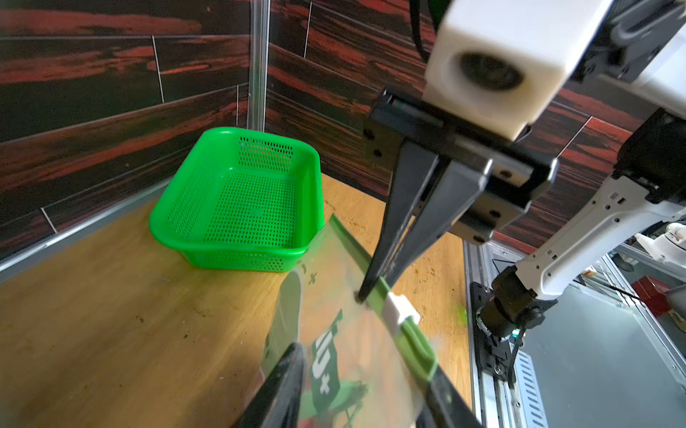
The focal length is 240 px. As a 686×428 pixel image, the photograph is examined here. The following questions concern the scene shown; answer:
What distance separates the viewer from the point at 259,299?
0.41 meters

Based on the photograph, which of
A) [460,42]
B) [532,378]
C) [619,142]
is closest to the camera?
[460,42]

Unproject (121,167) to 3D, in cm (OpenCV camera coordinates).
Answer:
(-43.4, -8.7, 45.2)

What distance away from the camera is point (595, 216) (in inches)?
13.26

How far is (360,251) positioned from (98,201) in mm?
559

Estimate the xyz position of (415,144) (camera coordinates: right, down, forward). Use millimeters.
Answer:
(34, -36, 128)

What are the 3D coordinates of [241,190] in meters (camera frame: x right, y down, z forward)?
(-0.264, -0.060, 0.578)

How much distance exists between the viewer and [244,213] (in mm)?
531

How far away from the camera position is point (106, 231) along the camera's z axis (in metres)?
0.42

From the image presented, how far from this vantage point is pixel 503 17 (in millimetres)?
59

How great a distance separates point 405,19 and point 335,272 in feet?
1.97

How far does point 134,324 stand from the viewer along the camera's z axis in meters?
0.34

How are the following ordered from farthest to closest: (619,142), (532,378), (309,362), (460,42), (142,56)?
(619,142)
(532,378)
(142,56)
(309,362)
(460,42)

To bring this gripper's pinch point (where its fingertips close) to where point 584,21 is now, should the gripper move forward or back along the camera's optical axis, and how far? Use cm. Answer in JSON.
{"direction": "back", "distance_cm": 4.2}

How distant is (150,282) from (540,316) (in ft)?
2.06

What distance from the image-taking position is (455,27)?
0.06 metres

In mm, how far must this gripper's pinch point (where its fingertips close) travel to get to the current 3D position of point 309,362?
32

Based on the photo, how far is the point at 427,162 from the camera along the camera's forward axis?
0.12 m

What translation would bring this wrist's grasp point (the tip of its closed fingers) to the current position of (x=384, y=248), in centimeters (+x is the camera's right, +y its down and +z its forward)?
(1.6, -3.6, 2.1)

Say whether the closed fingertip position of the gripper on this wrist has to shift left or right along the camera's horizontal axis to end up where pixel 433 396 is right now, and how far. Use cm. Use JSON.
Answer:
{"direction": "right", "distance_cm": 2.3}

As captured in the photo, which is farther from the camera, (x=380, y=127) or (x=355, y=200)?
(x=355, y=200)

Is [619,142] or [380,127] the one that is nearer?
[380,127]

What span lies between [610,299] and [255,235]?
1.00 m

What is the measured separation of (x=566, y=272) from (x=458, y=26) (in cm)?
44.7

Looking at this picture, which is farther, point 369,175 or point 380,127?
point 369,175

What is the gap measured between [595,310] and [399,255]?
854mm

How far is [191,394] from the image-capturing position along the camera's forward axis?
11.95 inches
